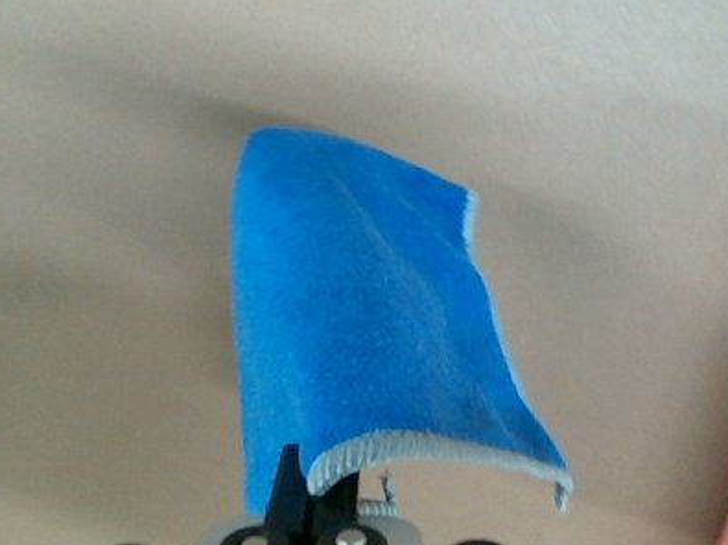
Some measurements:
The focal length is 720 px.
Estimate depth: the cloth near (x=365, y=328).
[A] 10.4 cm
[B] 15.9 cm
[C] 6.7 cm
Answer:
[B]
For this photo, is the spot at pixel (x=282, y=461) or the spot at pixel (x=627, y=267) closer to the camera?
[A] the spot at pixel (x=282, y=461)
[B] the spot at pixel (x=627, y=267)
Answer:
[A]
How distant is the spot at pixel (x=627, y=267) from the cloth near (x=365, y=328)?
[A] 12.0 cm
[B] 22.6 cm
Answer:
[B]
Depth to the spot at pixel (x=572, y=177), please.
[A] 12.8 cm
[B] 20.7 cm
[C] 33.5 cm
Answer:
[C]
